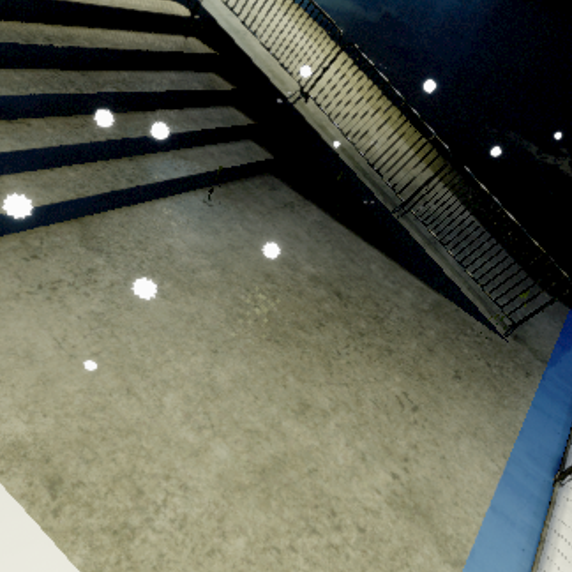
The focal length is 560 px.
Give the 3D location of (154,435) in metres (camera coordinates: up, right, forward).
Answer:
(-1.05, -0.93, 3.79)

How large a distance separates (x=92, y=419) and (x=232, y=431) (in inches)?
41.2

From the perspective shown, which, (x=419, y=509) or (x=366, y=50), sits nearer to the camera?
(x=419, y=509)

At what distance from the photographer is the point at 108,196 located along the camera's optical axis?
5.63m

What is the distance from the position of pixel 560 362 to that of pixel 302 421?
14.9 ft

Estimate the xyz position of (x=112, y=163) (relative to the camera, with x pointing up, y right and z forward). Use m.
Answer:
(1.30, -1.89, 6.07)

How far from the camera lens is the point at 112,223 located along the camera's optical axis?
561 cm

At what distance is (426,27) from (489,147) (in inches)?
89.8

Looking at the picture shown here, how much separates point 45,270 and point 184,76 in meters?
4.14

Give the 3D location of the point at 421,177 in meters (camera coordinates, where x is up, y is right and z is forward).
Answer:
(1.64, 2.05, 9.32)

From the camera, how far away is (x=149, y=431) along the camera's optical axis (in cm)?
379

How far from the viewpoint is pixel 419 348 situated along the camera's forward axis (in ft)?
20.8

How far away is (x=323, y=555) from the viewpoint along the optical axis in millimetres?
3646

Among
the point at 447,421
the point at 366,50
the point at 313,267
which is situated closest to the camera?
the point at 447,421

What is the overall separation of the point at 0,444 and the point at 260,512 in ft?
5.68

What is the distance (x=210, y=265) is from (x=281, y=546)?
9.98 ft

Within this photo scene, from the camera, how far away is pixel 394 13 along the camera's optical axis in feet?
34.4

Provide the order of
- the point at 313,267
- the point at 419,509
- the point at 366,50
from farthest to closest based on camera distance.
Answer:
the point at 366,50
the point at 313,267
the point at 419,509

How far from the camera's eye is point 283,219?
24.2 feet

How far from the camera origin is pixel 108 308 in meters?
4.61

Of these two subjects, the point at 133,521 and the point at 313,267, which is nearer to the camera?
the point at 133,521

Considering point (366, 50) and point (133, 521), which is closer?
point (133, 521)

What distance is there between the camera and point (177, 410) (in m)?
4.06
